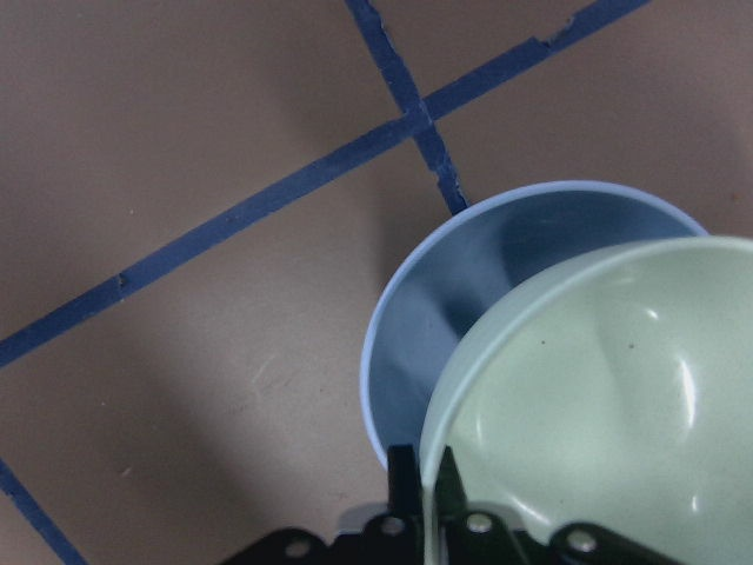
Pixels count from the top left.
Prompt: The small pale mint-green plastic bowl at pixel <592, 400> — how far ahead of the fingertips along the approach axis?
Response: 1.3 inches

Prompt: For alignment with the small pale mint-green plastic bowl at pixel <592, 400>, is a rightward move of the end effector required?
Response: yep

